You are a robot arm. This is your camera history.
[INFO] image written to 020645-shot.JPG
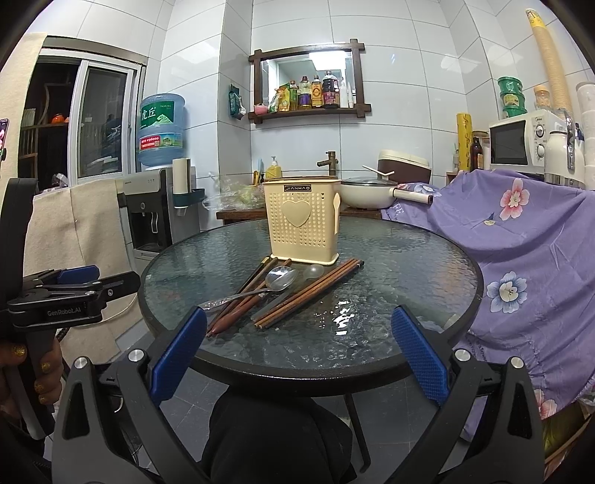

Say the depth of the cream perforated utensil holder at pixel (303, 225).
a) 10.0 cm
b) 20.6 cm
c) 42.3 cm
c
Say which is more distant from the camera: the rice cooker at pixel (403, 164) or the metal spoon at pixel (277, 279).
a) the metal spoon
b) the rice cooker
b
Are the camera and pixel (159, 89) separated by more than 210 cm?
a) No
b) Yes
a
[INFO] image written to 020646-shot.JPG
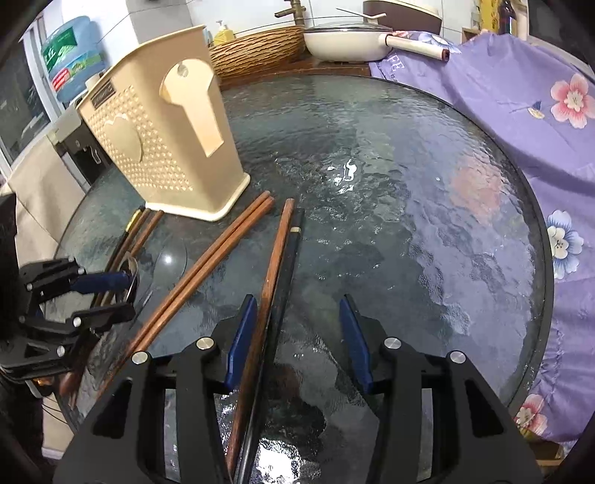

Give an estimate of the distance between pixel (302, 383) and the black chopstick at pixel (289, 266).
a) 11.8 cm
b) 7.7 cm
b
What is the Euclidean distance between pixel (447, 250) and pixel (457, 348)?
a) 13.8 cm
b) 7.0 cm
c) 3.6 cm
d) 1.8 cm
b
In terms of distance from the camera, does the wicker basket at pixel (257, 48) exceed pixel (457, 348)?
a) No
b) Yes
b
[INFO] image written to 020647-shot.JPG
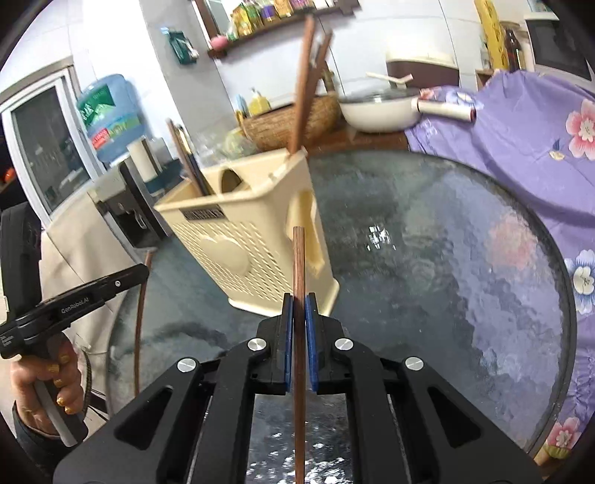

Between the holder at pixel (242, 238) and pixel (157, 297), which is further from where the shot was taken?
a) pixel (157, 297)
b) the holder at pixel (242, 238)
a
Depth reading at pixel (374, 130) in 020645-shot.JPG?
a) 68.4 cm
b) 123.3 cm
b
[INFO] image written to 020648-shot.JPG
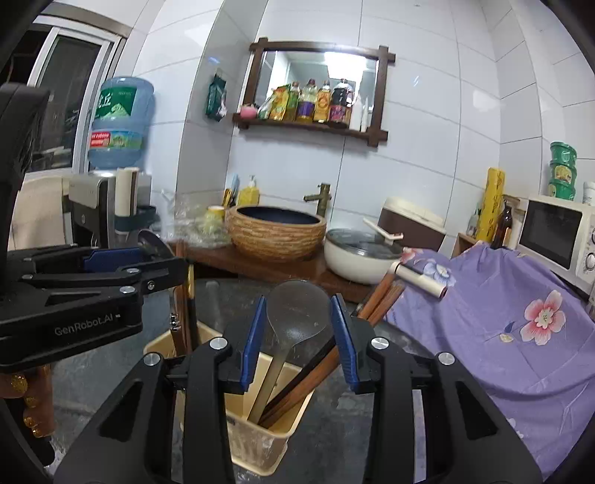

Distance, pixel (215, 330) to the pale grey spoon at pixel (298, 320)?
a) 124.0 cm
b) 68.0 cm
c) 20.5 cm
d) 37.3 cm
d
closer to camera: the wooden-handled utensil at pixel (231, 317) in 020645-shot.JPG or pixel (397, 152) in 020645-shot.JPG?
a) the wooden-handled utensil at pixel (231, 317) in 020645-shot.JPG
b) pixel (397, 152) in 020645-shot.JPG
a
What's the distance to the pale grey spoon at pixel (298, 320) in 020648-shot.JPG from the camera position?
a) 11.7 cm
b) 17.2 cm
a
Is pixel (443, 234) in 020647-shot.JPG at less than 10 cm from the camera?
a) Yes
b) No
b
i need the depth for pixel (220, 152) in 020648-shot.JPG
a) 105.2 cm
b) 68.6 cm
a
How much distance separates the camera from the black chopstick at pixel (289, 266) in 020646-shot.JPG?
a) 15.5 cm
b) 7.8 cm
a
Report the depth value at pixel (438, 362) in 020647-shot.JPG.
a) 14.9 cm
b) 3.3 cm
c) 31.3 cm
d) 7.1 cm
a
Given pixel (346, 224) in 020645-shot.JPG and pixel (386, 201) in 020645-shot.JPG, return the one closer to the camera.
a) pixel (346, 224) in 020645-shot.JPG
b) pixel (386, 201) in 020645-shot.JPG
a
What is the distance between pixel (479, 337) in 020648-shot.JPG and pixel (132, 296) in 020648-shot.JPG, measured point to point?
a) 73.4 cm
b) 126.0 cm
a
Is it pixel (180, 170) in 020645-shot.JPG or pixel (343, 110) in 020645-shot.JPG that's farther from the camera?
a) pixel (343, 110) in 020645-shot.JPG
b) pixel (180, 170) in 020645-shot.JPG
a
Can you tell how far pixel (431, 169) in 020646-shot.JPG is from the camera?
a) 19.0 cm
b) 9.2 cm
a
